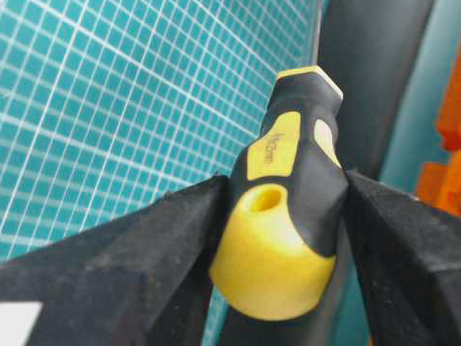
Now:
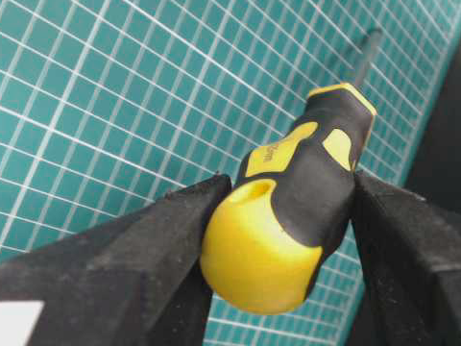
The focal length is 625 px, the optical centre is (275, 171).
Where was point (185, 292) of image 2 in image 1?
on the gripper
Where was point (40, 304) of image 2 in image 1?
on the gripper
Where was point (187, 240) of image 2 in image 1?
on the gripper
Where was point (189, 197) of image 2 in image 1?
on the gripper
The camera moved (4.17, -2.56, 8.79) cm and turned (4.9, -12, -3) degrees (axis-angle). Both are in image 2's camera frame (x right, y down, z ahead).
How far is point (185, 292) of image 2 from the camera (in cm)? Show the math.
Match in image 1: it moves with the camera, so can't triangulate
Depth by eye ≈ 13.3 cm
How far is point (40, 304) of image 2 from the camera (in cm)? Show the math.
Match in image 1: it moves with the camera, so can't triangulate
Depth by eye ≈ 8.0 cm
